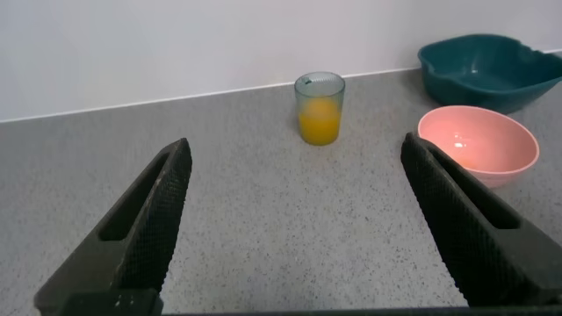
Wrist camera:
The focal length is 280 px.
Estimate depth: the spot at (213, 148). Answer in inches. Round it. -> 22 in.
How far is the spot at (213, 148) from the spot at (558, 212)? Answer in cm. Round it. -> 53 cm.
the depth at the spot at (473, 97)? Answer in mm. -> 475 mm.
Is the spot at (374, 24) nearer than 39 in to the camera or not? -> Yep.
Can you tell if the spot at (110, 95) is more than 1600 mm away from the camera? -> Nope.
